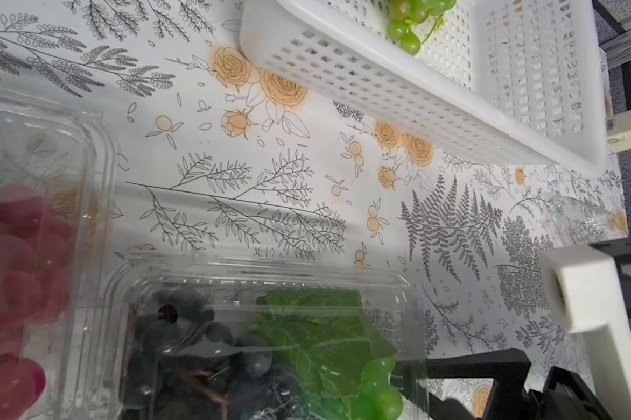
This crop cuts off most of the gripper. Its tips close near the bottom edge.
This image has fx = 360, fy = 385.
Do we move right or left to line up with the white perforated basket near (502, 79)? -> Right, no doubt.
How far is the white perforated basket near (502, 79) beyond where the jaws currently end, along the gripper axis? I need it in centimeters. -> About 34 cm along the axis.
